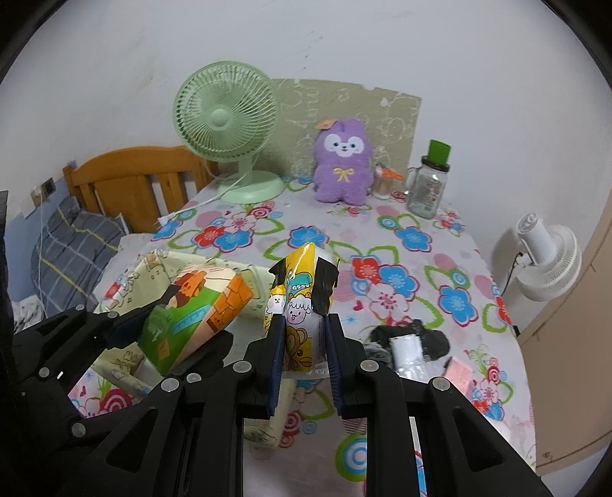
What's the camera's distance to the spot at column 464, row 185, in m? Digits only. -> 0.562
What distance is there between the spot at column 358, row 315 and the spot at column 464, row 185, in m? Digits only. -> 0.569
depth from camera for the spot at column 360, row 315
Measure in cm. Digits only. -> 30.9
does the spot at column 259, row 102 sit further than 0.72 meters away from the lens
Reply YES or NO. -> NO
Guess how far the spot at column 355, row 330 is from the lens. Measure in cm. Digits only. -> 29.0
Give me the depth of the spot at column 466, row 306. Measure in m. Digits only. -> 0.317
